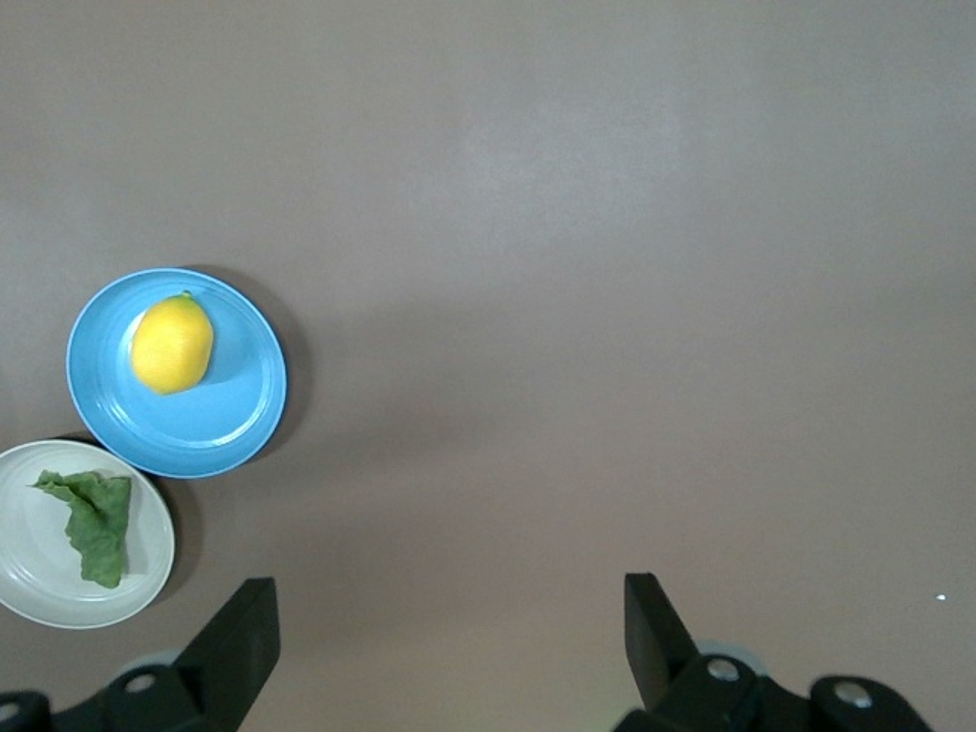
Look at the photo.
Input: the blue plate broader than 8 cm
Answer yes or no.
Output: yes
Input: i need the depth for the lettuce
(in centimeters)
Output: 57.3
Input: Depth estimate for the blue plate, please. (in centimeters)
Output: 56.8
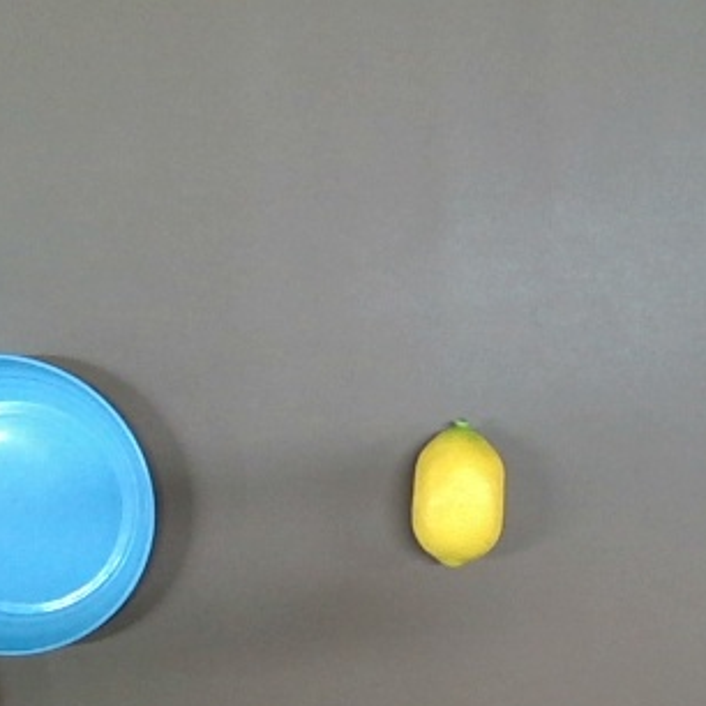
Input: the lemon broader than 10 cm
Answer yes or no.
Output: no
Input: i need the depth for the lemon
(in centimeters)
Output: 54.8
